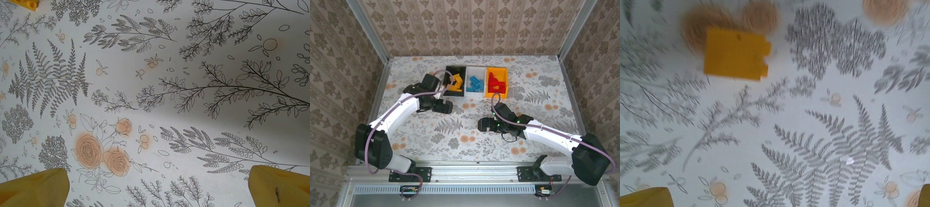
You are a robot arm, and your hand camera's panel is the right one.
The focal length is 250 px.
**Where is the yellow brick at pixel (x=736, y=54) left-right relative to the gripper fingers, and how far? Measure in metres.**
left: 0.039 metres

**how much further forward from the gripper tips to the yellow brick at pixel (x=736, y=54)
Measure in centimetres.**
9.5 centimetres

